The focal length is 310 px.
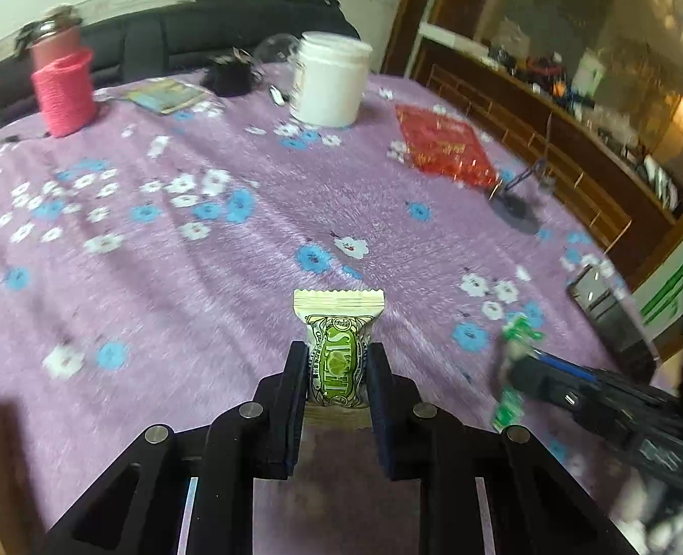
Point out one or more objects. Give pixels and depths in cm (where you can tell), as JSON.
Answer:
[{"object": "purple floral tablecloth", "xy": [188, 262], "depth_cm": 18.7}, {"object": "red foil bag", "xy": [445, 146], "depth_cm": 34.8}, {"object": "white tub", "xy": [332, 80], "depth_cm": 29.3}, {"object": "pink-sleeved bottle", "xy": [64, 85]}]

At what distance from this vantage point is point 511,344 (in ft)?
0.524

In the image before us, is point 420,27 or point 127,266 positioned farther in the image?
point 420,27

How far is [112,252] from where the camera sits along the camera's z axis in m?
0.176

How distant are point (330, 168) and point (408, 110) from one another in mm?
212

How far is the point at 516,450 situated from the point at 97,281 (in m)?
0.232

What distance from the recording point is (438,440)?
67mm

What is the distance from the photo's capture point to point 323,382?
0.362 feet

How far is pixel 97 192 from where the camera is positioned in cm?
20.9

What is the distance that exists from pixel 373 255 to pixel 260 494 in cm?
17.3

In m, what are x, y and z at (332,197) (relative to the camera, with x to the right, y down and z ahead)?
(-0.008, -0.068, 0.258)

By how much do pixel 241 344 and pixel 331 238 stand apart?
103 mm

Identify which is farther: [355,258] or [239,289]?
[355,258]

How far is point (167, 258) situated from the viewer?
0.185 m

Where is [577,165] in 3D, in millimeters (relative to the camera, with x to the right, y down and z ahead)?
(698, -331, 684)

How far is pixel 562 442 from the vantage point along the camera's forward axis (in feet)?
0.526

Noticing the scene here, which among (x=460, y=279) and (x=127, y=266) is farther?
(x=460, y=279)

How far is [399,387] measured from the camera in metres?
0.092
